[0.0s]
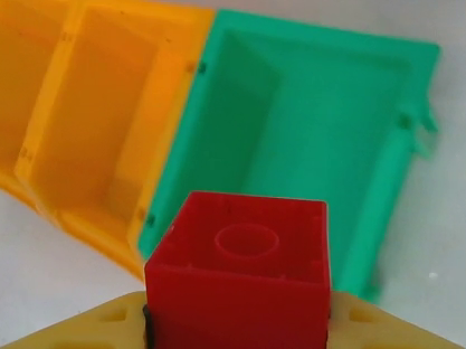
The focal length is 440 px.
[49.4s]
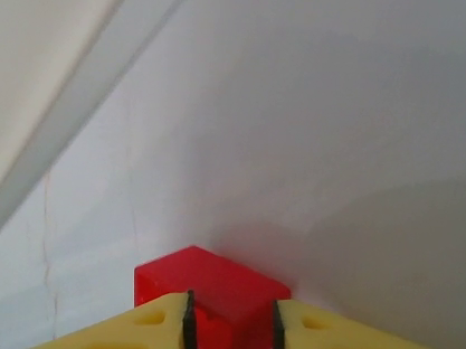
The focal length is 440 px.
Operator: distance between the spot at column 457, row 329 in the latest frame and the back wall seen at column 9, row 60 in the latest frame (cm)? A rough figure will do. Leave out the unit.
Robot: 17
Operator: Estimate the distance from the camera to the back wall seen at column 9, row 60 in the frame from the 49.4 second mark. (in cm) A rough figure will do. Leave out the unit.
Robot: 17
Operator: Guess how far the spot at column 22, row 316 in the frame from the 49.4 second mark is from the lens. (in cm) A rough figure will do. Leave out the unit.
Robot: 22
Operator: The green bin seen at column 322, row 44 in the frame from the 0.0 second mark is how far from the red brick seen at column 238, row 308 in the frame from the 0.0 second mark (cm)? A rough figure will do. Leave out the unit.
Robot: 17
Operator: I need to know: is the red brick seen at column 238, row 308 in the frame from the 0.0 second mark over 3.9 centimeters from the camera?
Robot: Yes.
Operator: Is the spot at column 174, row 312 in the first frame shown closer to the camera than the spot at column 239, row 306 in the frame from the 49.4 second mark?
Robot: Yes.
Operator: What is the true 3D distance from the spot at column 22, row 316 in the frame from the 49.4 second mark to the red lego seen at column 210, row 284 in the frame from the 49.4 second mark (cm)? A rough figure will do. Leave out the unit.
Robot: 16
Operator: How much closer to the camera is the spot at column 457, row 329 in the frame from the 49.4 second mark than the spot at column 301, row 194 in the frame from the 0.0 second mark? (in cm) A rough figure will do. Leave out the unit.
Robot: 20
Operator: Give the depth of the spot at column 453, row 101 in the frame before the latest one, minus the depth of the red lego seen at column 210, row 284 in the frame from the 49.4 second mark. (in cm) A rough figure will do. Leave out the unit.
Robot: 14
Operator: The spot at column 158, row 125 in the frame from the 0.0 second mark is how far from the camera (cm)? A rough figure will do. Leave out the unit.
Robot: 35
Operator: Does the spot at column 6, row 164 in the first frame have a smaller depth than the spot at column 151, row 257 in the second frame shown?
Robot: No.
